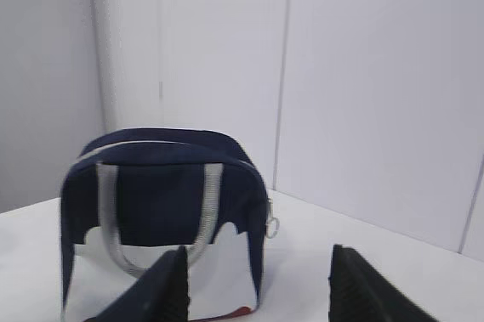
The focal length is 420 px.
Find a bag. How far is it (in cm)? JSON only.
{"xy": [146, 191], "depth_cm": 44.3}
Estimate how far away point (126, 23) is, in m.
1.168
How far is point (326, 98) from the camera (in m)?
0.803
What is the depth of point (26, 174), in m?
1.180
